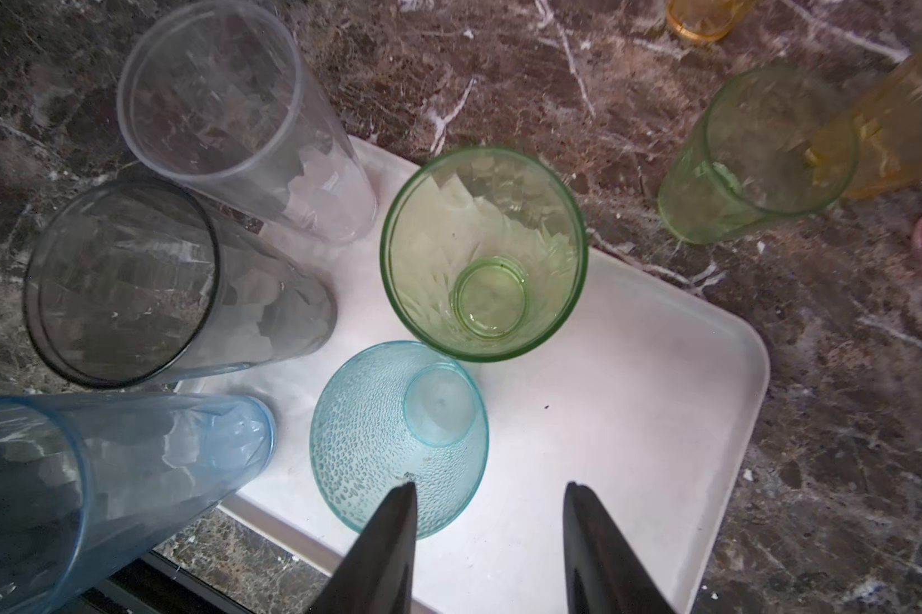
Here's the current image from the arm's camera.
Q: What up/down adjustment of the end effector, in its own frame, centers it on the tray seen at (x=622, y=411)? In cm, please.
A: 10.6cm down
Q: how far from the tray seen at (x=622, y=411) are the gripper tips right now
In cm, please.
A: 20.3cm
